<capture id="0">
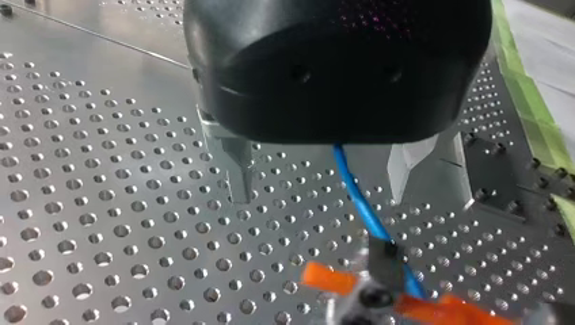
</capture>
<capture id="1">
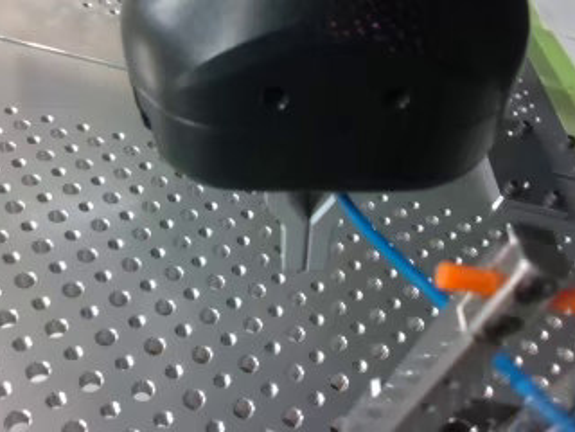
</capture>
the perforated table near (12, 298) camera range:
22 centimeters
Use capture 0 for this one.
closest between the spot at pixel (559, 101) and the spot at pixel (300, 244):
the spot at pixel (300, 244)
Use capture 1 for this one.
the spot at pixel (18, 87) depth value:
32 centimeters
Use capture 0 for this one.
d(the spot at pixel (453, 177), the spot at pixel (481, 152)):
6 centimeters
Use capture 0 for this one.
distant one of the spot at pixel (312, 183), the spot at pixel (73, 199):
the spot at pixel (312, 183)
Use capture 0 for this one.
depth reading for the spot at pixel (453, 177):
36 centimeters
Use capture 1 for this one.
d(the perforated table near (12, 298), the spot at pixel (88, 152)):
10 centimeters
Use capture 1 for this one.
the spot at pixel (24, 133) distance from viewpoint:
29 centimeters
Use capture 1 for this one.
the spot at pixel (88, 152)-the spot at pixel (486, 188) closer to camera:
the spot at pixel (88, 152)
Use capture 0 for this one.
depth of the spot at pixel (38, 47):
33 centimeters
